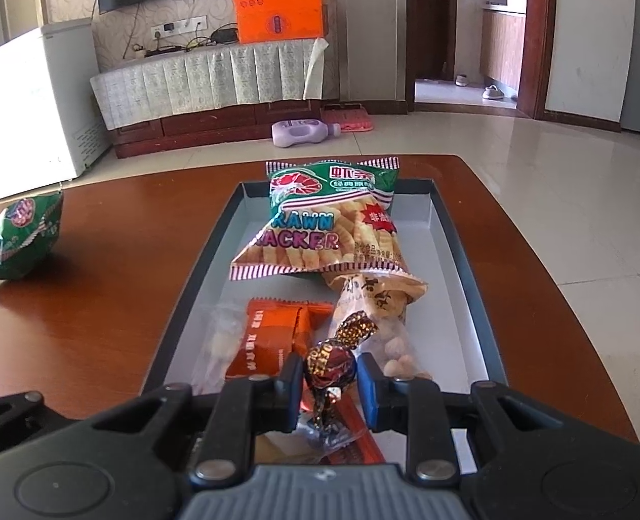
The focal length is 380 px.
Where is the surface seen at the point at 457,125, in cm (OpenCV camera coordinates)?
(79.7, -79.0, 198.3)

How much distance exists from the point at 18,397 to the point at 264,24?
182.7 cm

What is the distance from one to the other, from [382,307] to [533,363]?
108mm

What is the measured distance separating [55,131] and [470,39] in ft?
11.277

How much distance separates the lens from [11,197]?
1.701 meters

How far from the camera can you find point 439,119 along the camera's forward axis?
6.765 ft

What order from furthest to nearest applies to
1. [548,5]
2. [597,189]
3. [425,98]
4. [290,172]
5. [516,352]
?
[425,98]
[548,5]
[597,189]
[290,172]
[516,352]

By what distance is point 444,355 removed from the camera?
21.3 cm

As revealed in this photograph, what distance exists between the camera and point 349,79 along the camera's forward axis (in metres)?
2.042

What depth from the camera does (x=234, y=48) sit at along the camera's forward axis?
155.2 cm

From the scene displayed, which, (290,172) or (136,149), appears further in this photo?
(136,149)

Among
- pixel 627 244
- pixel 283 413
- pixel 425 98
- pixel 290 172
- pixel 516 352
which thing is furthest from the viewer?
pixel 425 98

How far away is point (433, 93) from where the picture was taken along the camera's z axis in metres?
2.609

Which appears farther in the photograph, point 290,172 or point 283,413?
point 290,172

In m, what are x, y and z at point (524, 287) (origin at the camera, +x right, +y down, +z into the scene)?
(0.158, 0.021, 0.259)

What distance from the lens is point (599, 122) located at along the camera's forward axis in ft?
7.035

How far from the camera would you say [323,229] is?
22.8 cm

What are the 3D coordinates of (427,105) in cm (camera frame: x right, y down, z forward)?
(72.4, -105.5, 232.7)

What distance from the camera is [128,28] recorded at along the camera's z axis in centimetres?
175.7

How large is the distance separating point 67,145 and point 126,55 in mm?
751

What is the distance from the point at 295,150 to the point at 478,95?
1866 millimetres

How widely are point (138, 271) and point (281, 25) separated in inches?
64.57

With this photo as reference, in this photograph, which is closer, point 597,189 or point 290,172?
point 290,172
